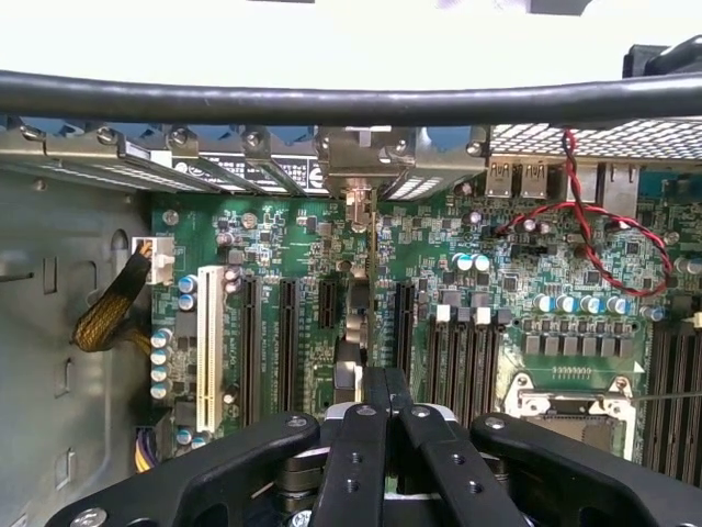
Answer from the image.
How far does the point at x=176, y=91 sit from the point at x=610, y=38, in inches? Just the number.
3.1

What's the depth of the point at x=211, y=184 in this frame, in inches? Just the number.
7.8

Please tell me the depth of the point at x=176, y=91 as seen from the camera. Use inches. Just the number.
3.0

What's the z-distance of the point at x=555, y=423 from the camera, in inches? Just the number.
9.3

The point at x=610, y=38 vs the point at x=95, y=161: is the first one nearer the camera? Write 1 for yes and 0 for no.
1

